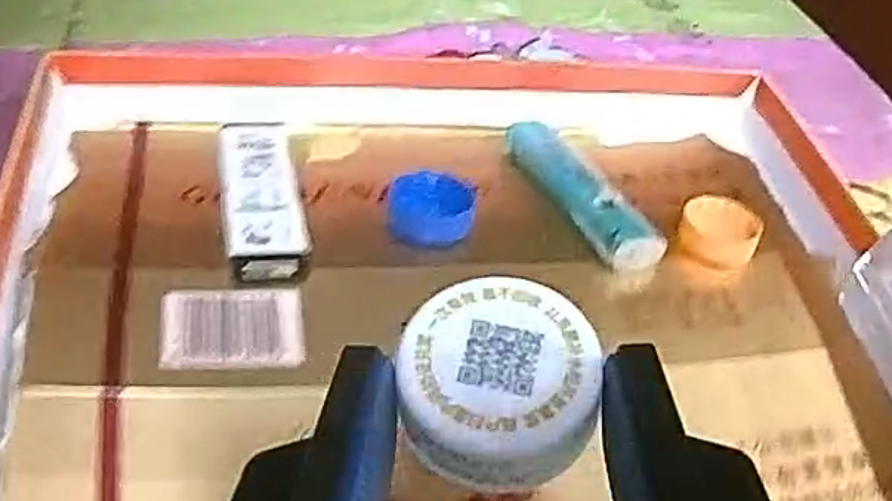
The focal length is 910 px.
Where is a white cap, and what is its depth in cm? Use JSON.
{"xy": [500, 368], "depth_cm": 12.2}
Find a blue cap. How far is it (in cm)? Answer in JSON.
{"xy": [426, 201], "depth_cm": 31.8}
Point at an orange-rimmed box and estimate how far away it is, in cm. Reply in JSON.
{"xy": [82, 442], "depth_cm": 21.9}
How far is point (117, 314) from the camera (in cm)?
25.4
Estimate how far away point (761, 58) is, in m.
0.490
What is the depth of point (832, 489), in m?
0.256
